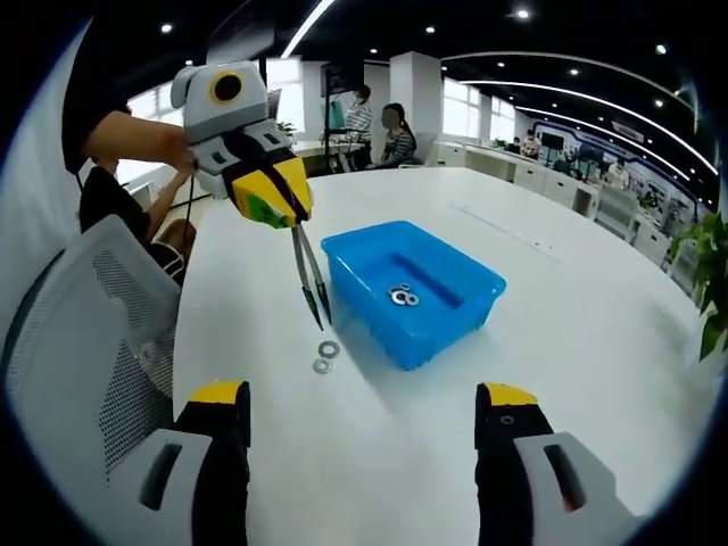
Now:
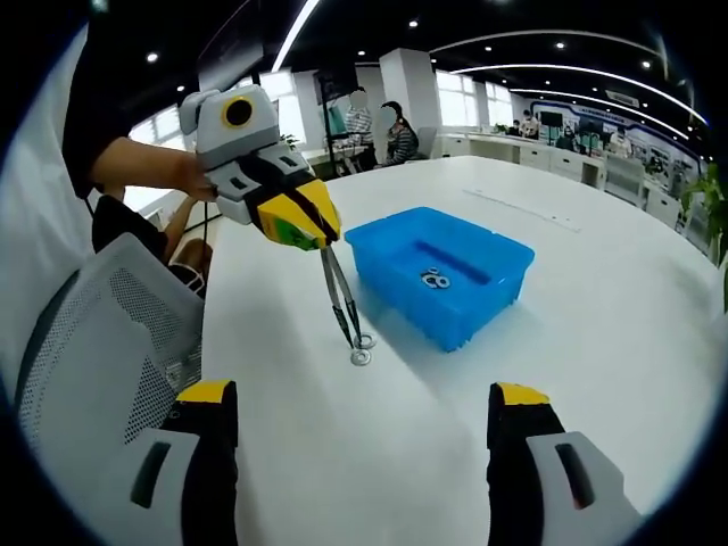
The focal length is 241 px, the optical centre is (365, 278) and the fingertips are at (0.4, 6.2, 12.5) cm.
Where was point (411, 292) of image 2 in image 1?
[377, 308]
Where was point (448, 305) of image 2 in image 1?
[408, 328]
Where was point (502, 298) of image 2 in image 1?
[467, 323]
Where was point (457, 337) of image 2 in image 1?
[416, 357]
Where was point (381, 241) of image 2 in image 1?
[357, 251]
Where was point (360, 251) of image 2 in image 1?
[334, 260]
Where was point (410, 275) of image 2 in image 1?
[379, 290]
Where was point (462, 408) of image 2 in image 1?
[418, 426]
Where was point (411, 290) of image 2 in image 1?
[378, 305]
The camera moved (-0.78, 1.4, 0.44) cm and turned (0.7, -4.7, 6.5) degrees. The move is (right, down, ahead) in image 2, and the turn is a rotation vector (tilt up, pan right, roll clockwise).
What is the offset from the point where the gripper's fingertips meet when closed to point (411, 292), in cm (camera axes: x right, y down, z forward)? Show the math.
In image 1: (377, 308)
Lens distortion: small
Without the rotation = (377, 308) rotated by (-0.7, 4.7, -6.5) degrees = (400, 309)
Shift in y = 309 - 292 = 17 px
Pixels from centre = 309 - 278 = 31 px
Depth = (focal length · move down - pixels from centre · move ahead) / shift = (241 · 1.4 - 31 · 0.44) / 17 = (337.4 - 13.64) / 17 = 323.76 / 17 = 19.0 cm
Right of the camera = (x - centre x) · depth / focal length = (411 - 365) · 19.0 / 241 = 3.6 cm
Down from the camera = (y - centre y) · depth / focal length = (292 - 278) · 19.0 / 241 = 1.1 cm
From the fingertips = (right, down, depth) - fingertips = (3.6, 1.1, 19.0) - (0.4, 6.2, 12.5) = (3.2, -5.1, 6.5) cm
Between the fingers? no
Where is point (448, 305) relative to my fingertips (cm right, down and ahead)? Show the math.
In image 1: (408, 328)
Lens distortion: small
Without the rotation = (408, 328) rotated by (-0.7, 4.7, -6.5) degrees = (435, 326)
Shift in y = 326 - 305 = 21 px
Pixels from centre = 326 - 278 = 48 px
Depth = (focal length · move down - pixels from centre · move ahead) / shift = (241 · 1.4 - 48 · 0.44) / 21 = (337.4 - 21.12) / 21 = 316.28 / 21 = 15.1 cm
Right of the camera ≈ 5.5 cm
Down from the camera ≈ 1.8 cm
From the fingertips = (right, down, depth) - fingertips = (5.5, 1.8, 15.1) - (0.4, 6.2, 12.5) = (5.1, -4.4, 2.6) cm
Between the fingers? no
